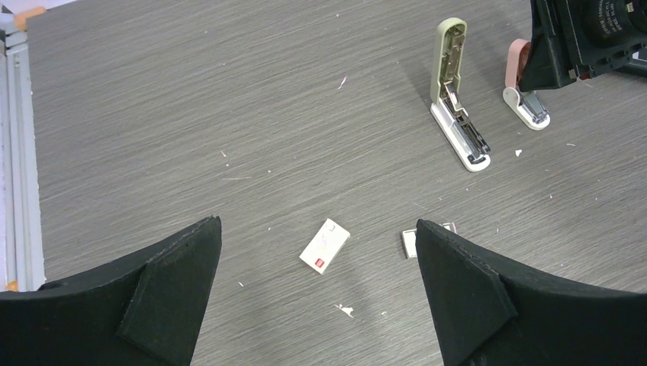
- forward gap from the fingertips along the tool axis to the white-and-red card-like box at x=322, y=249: 95mm
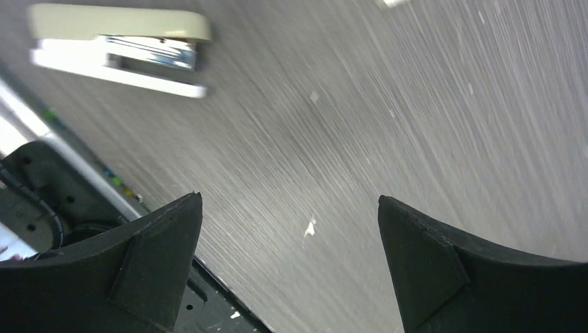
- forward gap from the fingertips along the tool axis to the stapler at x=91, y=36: 100mm
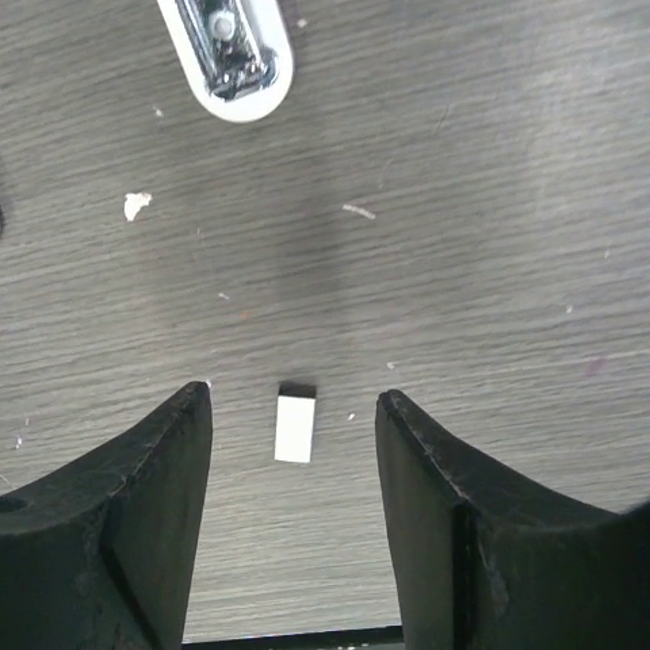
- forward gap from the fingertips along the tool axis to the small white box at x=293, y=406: 23mm
